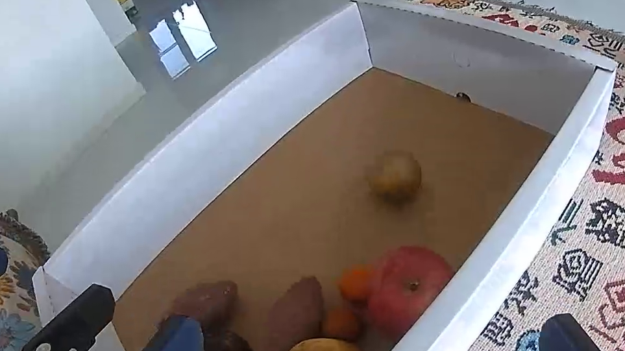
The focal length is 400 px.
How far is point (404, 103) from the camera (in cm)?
44.1
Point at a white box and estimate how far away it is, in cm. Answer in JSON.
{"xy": [551, 84], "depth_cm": 32.6}
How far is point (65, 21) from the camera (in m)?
1.285
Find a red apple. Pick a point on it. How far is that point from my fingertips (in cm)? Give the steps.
Where the fingertips would meet: pixel (371, 311), depth ≈ 12.9 cm
Red apple: pixel (411, 278), depth ≈ 25.2 cm
Forward = object depth - fingertip depth = 25.2 - 12.9 = 12.3 cm
Right of the fingertips ≈ 2.7 cm
Down from the fingertips ≈ 1.2 cm
Straight-line distance = sqrt(forward^2 + right^2 + down^2) = sqrt(12.3^2 + 2.7^2 + 1.2^2) = 12.6 cm
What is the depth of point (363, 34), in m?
0.461
